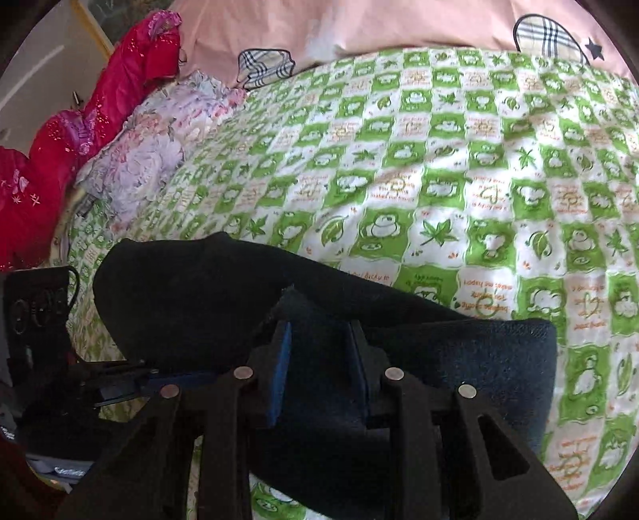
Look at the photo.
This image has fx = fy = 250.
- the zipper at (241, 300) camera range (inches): can't see any zipper
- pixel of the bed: (439, 168)
